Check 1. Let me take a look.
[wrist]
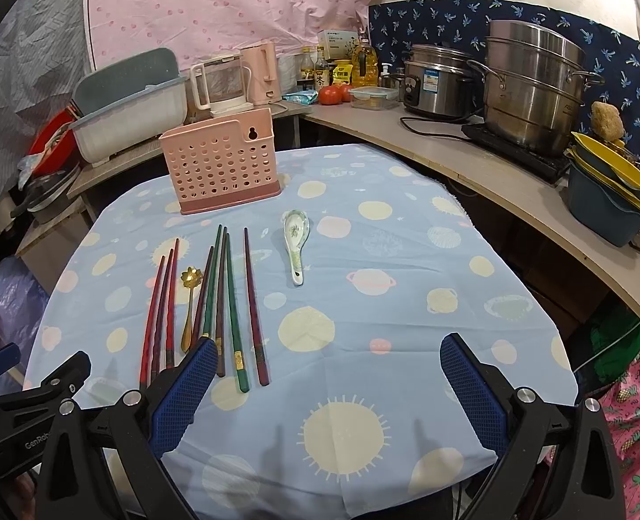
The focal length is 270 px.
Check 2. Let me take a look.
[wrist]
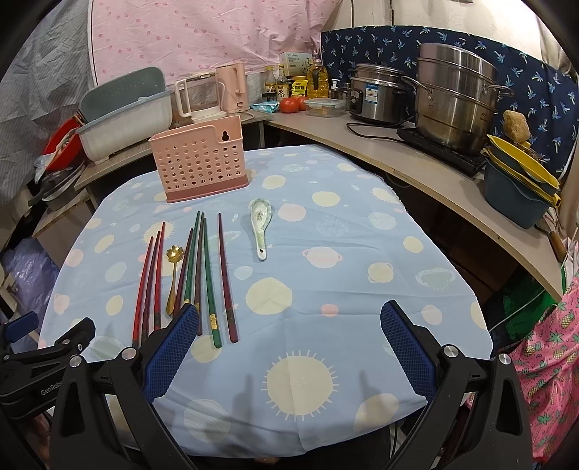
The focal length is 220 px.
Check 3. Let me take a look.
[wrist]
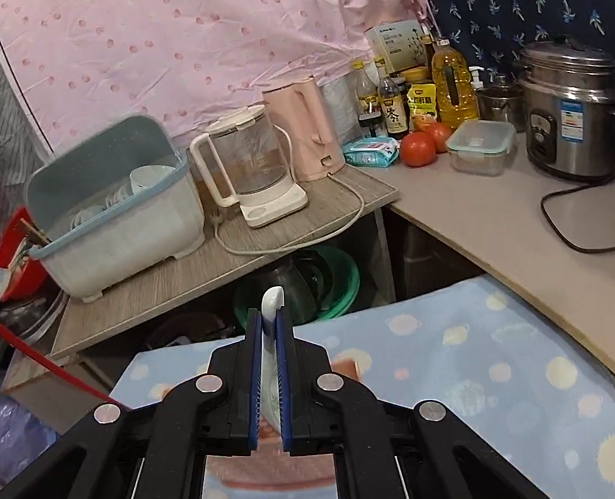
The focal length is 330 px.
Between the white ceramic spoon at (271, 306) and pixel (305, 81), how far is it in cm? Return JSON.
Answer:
{"result_cm": 62.4}
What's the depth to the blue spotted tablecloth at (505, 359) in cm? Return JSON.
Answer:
{"result_cm": 34.6}
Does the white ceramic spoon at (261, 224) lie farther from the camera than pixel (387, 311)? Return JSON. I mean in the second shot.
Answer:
{"result": true}
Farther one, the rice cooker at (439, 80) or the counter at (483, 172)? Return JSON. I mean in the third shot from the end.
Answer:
{"result": "rice cooker"}
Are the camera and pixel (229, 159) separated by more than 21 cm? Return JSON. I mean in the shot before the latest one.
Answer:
{"result": true}
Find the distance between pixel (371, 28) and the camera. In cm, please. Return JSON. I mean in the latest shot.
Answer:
{"result_cm": 88.8}
